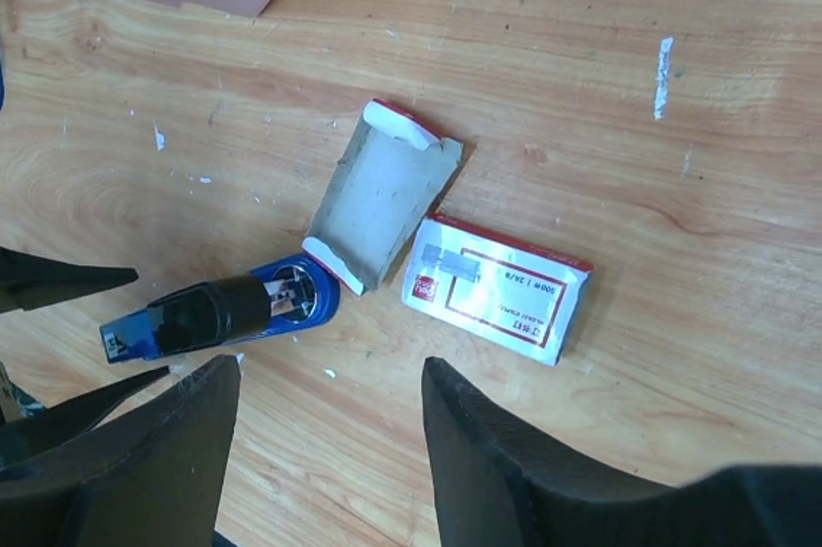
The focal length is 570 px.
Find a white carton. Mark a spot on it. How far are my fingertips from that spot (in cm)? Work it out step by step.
Where the fingertips would meet: pixel (328, 371), depth ≈ 14.9 cm
White carton: pixel (504, 289), depth ≈ 21.8 cm
Forward = object depth - fingertip depth = 21.8 - 14.9 = 6.9 cm
Right of the fingertips ≈ 6.5 cm
Down from the fingertips ≈ -2.2 cm
Straight-line distance = √(forward² + right² + down²) = √(6.9² + 6.5² + (-2.2)²) = 9.7 cm
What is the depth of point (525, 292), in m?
0.21
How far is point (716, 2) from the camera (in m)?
0.18
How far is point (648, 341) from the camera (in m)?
0.20
